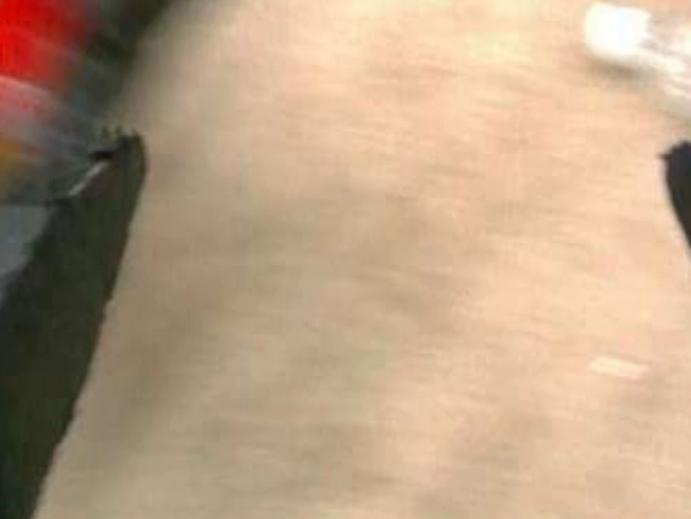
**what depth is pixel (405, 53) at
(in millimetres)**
564 mm.

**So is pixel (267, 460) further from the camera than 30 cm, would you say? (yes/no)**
Yes.

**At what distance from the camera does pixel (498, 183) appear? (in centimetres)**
48.0 cm.

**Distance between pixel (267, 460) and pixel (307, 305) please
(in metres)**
0.085 m.

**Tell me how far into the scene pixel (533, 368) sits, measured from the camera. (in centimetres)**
41.4 cm.

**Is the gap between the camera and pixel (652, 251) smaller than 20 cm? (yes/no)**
No.

